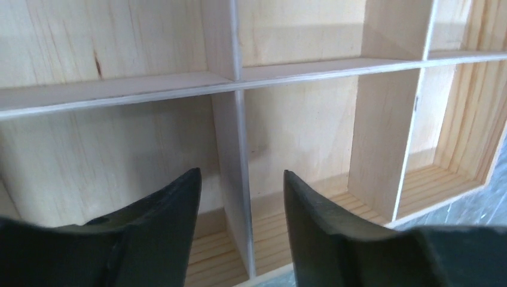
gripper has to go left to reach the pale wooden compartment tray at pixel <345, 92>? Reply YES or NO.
NO

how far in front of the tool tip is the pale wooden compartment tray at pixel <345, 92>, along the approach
Looks like 7 centimeters.

